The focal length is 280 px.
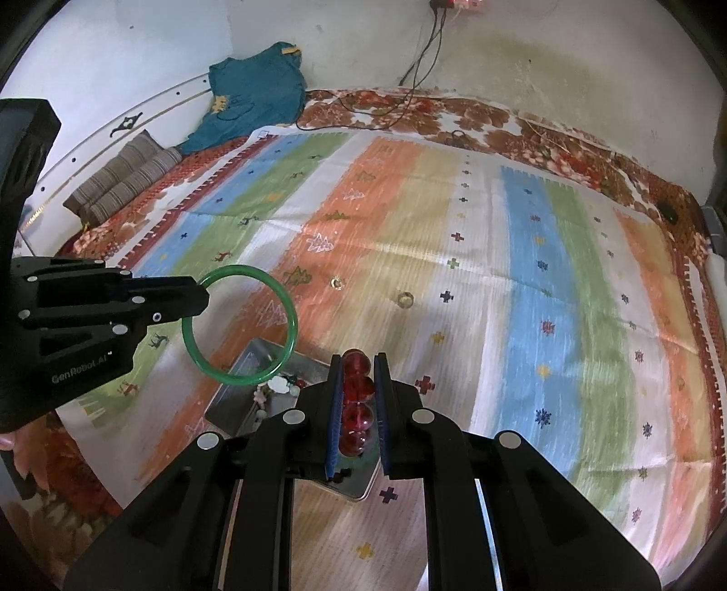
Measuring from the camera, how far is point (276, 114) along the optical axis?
2.412 feet

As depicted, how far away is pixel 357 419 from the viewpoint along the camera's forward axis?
4.51 inches

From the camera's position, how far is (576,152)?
22.47 inches

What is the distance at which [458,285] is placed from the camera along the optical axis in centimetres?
34.0

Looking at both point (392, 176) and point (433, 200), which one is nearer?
point (433, 200)

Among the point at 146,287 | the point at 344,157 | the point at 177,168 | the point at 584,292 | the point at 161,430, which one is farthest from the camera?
the point at 177,168

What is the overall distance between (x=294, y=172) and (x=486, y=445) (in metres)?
0.587

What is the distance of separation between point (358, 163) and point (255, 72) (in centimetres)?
77.2

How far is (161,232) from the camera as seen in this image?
448mm

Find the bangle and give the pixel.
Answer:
[291, 318]

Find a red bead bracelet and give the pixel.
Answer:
(357, 387)

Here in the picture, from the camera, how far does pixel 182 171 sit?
62.4 centimetres

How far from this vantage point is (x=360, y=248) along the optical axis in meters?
0.390

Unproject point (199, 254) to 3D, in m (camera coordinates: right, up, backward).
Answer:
(-0.267, 0.070, -0.397)

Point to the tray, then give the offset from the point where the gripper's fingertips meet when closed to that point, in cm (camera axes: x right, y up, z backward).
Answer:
(236,400), offset (-11.6, -5.7, -9.5)

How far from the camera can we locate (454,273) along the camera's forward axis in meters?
0.353

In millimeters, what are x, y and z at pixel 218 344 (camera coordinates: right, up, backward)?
(-170, -55, -294)

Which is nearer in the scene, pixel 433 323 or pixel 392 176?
pixel 433 323

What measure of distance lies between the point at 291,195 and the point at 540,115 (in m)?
0.860

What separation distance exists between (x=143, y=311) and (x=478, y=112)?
0.954m
